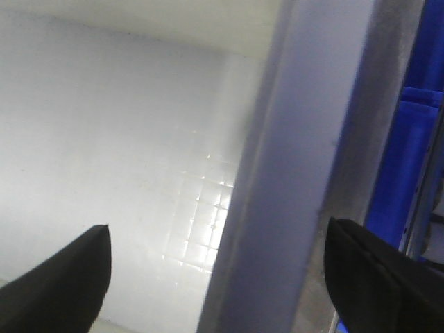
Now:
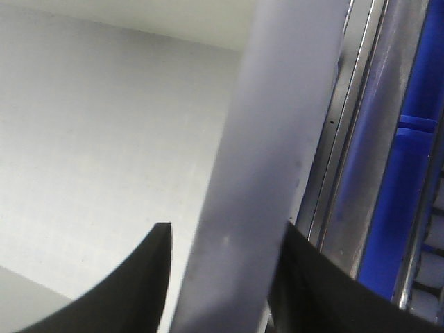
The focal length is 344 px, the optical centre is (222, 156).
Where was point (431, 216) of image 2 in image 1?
[430, 223]
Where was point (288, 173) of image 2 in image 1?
moved
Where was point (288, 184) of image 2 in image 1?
moved
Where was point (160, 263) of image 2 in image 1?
on the gripper
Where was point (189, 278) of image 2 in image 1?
on the gripper
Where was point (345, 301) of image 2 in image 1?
on the gripper
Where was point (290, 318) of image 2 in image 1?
on the gripper
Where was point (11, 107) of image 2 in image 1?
out of view
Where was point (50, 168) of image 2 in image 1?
out of view
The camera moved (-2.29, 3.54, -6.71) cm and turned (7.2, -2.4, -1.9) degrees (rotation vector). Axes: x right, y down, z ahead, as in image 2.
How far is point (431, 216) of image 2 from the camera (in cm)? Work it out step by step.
Match in image 1: (430, 223)
Lens distortion: small
Corrected for the turn = (430, 223) rotated by (-7.2, 2.4, 1.9) degrees = (455, 279)
Disparity in y = 279 - 216 = 63 px
Pixels from centre = 279 - 156 = 123 px
Depth = (focal length * move down - pixels from centre * move ahead) / disparity = (344 * 3.54 - 123 * (-6.71)) / 63 = (1217.76 - (-825.33)) / 63 = 2043.09 / 63 = 32.4 cm
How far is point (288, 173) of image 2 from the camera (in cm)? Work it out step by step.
Match in image 1: it moved, so can't triangulate
Depth: about 7.6 cm
